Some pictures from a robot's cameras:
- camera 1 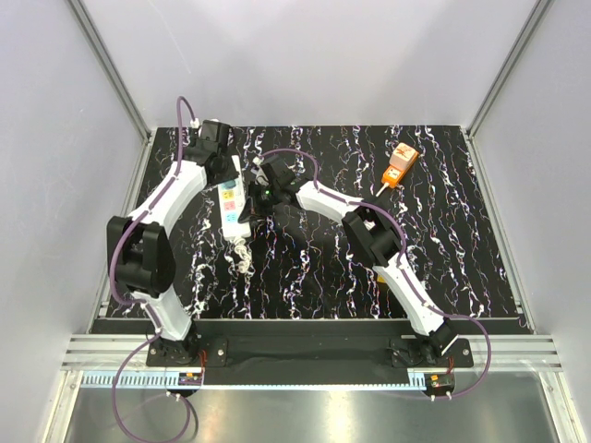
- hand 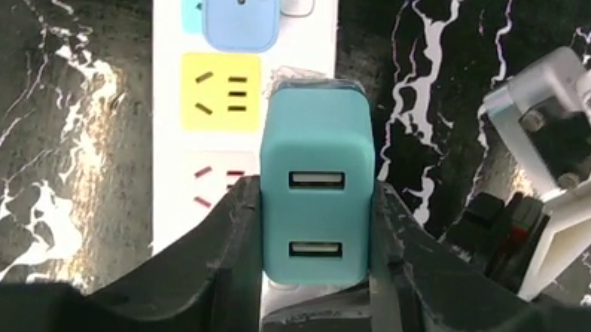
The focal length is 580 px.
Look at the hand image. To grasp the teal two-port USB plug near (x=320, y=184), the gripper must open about 0.025 metres.
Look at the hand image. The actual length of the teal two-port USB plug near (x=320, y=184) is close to 0.052 metres.
